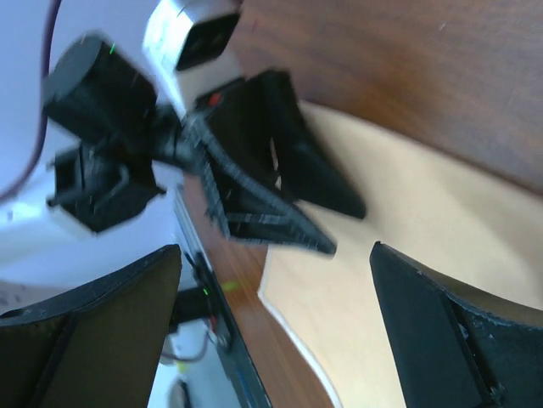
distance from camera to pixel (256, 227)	24.1 cm.
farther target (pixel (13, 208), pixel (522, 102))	Pixel (13, 208).
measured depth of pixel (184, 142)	24.9 cm.
